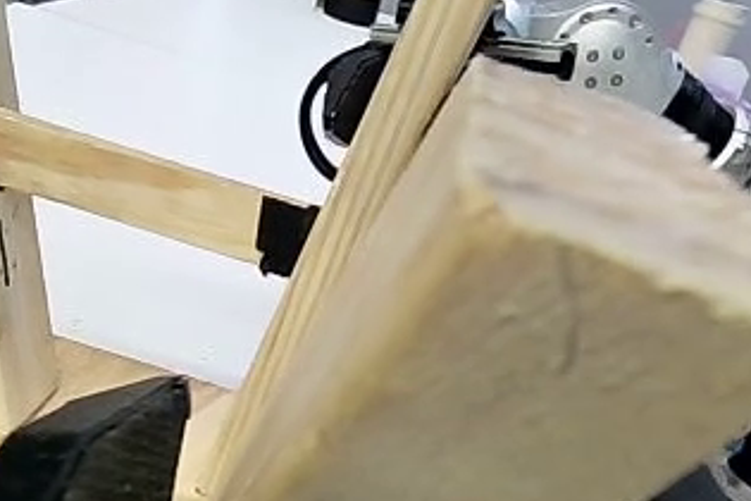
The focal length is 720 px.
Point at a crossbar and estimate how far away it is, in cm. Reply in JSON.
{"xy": [122, 182], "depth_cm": 25.7}
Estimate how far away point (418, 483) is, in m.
0.061
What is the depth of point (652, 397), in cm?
5.5
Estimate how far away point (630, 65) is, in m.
0.346
